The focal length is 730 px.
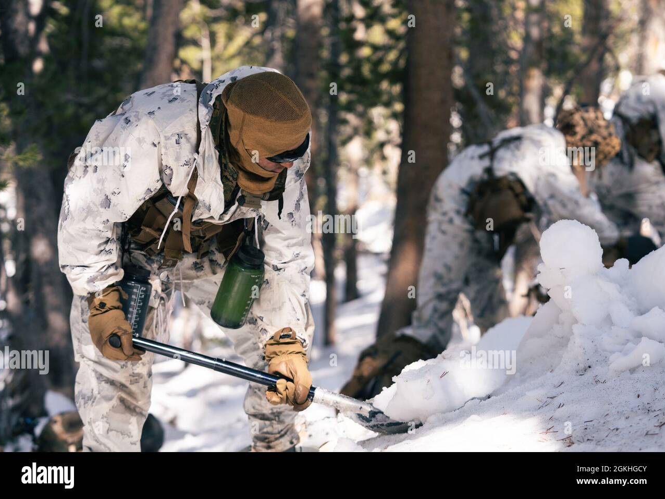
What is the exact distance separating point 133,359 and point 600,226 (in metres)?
2.97

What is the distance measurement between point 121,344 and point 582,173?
10.8ft

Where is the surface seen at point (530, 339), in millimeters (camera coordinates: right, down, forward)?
(870, 393, 3186)

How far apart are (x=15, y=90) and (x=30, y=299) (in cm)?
289

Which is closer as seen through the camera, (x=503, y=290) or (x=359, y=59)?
(x=503, y=290)

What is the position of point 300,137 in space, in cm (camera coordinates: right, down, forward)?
(-12, -43, 278)

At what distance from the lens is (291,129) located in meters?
2.72

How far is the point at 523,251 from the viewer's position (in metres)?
7.97

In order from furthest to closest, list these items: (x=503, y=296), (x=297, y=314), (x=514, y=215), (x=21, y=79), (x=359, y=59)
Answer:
(x=359, y=59)
(x=21, y=79)
(x=503, y=296)
(x=514, y=215)
(x=297, y=314)

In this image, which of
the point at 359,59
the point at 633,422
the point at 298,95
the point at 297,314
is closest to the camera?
the point at 633,422

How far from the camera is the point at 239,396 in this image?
9.78 m

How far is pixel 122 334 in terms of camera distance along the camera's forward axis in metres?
2.90

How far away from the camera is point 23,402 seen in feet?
26.5

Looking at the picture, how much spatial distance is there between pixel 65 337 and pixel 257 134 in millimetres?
7013

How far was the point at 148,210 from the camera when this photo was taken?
3043mm

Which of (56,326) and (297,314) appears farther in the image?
(56,326)

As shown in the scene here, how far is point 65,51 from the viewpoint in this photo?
1019cm

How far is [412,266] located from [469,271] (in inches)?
54.2

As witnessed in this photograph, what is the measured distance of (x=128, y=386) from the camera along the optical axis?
3.21 meters

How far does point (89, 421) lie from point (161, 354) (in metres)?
0.51

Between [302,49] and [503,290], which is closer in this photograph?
[503,290]

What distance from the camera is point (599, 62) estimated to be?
1139 cm

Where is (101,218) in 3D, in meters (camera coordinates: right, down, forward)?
(-0.90, -0.12, 2.84)
